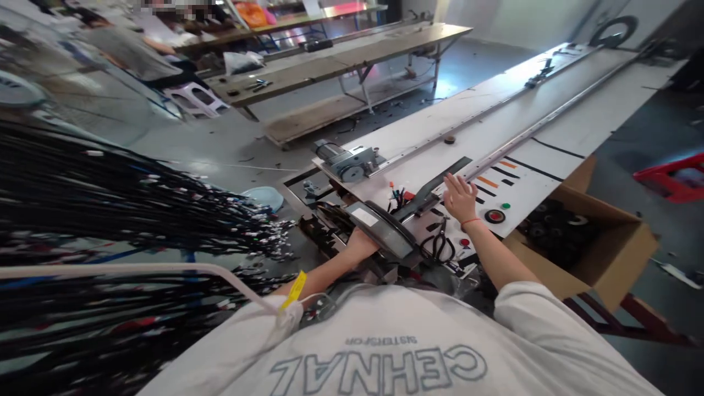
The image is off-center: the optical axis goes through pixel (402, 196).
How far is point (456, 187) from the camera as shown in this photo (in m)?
0.452

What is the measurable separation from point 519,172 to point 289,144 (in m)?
2.730

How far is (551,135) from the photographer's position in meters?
0.799

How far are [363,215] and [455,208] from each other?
233 mm

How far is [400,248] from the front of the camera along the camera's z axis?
1.301 ft

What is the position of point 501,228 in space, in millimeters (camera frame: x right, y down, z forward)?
(312, 135, 550)

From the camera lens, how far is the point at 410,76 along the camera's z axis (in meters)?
2.359

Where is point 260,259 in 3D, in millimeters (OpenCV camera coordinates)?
(-1181, 701, 1445)

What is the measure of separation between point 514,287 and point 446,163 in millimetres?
579

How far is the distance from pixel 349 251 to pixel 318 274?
0.089 metres

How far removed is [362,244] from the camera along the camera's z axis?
43.9 cm

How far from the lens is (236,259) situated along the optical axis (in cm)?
143.0

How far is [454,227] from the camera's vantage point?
1.848 feet

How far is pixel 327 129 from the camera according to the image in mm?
2393

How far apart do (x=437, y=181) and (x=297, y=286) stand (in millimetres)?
393

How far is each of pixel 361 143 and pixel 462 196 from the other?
0.601 meters

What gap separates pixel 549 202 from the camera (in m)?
0.942

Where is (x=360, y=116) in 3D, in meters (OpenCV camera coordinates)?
(-0.556, -1.396, 2.323)
